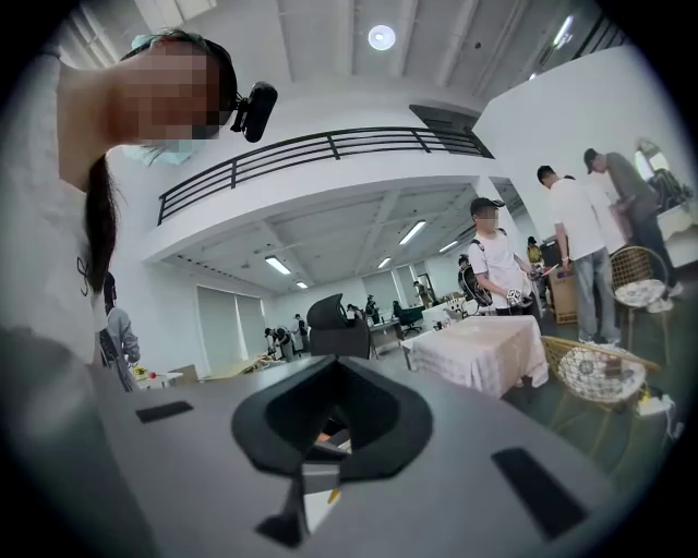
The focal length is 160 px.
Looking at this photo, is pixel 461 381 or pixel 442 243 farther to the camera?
pixel 442 243

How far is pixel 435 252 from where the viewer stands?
456.5cm

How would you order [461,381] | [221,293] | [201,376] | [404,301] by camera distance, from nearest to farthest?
[461,381], [201,376], [221,293], [404,301]

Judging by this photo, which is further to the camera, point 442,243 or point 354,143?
point 442,243

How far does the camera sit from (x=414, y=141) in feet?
7.218

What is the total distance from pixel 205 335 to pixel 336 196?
11.378ft

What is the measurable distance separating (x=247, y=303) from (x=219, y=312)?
3.319 ft

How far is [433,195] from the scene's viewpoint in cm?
272.5

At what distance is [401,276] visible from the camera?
179.67 inches

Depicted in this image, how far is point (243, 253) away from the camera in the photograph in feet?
9.667

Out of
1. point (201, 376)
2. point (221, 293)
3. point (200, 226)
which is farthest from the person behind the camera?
point (221, 293)

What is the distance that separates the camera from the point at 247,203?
1677mm

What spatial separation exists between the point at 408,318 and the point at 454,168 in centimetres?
359.3

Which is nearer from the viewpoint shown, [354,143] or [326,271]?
[354,143]

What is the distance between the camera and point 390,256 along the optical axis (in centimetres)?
449.2

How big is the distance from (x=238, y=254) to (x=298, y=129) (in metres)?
2.573

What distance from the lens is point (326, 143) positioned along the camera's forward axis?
2119 mm

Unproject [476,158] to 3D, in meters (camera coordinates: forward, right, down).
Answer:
(1.975, 2.280, -2.042)

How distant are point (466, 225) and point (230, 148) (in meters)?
6.147

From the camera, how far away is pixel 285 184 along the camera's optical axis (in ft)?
5.675

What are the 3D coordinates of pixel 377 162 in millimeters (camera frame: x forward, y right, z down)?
(1827, 454, -1471)

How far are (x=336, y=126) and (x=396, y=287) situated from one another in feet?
13.189

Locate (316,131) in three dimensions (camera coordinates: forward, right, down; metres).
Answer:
(2.224, -0.429, -2.485)
